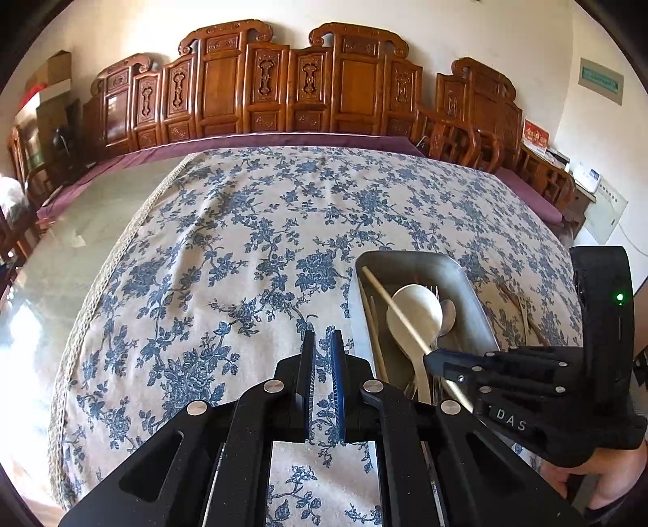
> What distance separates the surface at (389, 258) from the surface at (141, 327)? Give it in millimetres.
281 millimetres
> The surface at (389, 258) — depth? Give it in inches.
9.9 inches
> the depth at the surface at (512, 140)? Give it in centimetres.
110.9 centimetres
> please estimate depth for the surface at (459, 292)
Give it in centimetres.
24.1 centimetres
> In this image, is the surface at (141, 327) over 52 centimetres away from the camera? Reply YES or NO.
NO
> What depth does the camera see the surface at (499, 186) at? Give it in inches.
23.8 inches
